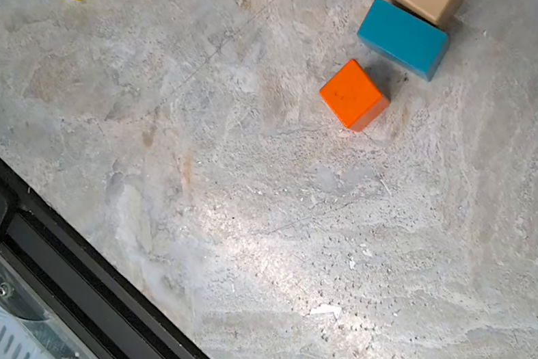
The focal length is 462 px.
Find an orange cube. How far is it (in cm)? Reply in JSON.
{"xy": [353, 94], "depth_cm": 29.2}
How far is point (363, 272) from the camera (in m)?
0.303
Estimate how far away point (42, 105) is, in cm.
38.5
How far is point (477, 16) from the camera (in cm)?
29.3
